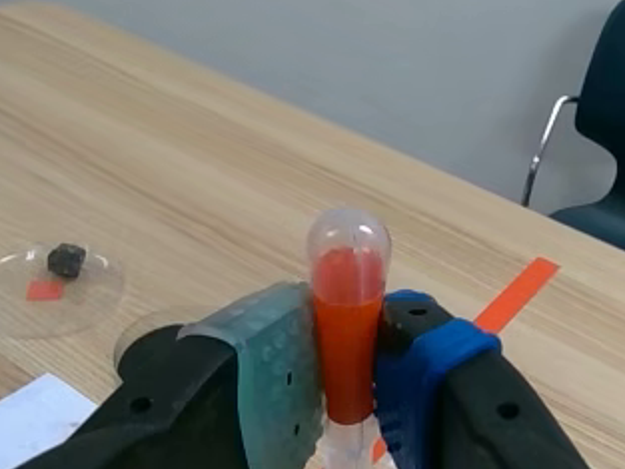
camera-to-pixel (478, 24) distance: 1.21 metres
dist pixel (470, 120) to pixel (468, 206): 0.67 metres
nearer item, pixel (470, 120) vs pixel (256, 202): pixel (256, 202)
